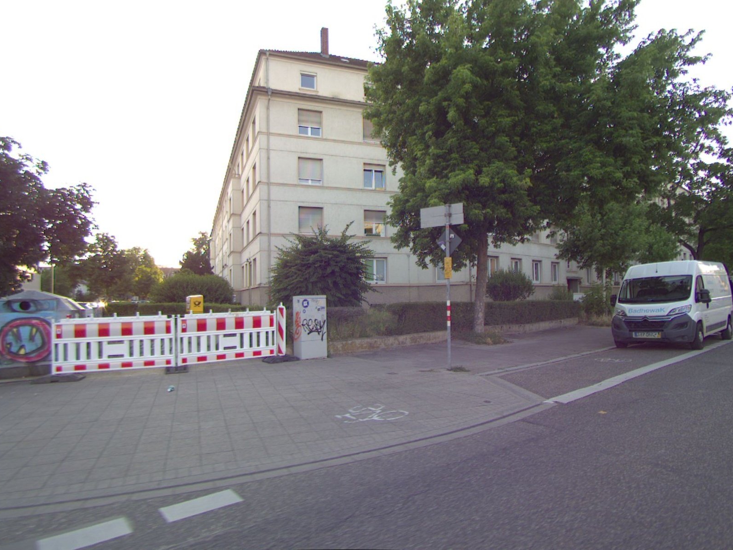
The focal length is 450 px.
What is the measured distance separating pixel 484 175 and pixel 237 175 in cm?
2993

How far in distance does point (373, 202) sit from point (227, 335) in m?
19.7

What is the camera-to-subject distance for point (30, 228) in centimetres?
1616

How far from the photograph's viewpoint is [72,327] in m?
8.24

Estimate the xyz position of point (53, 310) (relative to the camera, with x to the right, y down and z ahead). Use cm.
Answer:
(-592, 65, 829)

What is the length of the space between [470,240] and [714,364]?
271 inches

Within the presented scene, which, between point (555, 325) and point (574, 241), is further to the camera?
point (574, 241)

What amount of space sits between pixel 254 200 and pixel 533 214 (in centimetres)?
1941

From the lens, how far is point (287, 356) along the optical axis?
33.3 ft

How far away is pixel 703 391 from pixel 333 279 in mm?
11771

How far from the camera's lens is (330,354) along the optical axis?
10822 millimetres

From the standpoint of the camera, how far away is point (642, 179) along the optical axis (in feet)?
40.7

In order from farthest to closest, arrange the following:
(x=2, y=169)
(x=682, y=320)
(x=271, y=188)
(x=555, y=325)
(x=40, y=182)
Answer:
(x=271, y=188)
(x=555, y=325)
(x=40, y=182)
(x=2, y=169)
(x=682, y=320)

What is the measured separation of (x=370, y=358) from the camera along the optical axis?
10.4 meters

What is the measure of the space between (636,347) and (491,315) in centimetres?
537

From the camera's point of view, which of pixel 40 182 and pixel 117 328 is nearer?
pixel 117 328

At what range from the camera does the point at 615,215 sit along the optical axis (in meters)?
22.8

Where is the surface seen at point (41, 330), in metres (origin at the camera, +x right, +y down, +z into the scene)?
(-6.07, 1.00, 8.19)

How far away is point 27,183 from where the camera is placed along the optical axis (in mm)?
15646

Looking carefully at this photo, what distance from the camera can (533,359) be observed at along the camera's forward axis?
10.6m

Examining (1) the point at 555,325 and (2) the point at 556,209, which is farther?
(1) the point at 555,325

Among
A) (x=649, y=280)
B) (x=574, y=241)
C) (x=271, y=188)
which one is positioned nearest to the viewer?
(x=649, y=280)

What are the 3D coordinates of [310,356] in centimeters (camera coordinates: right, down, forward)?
(-129, 181, 1034)
